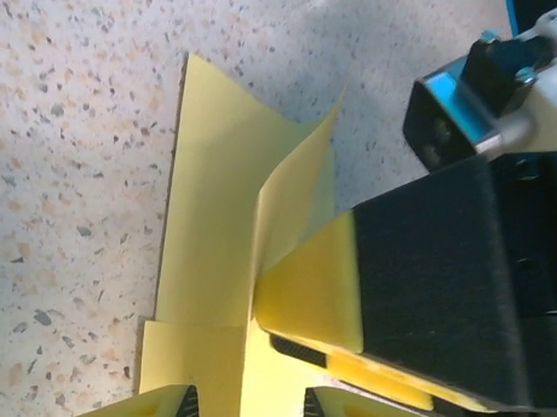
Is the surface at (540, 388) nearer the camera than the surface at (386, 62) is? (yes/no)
Yes
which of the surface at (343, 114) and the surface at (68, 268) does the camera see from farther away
The surface at (343, 114)
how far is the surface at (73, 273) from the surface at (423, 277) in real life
9.0 cm
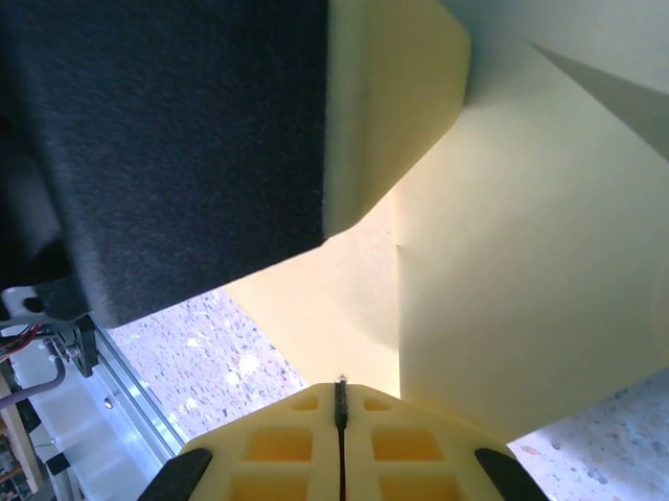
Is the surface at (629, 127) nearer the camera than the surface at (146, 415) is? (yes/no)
Yes
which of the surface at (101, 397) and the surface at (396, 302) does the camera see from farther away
The surface at (101, 397)
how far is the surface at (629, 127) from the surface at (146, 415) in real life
30.9 cm
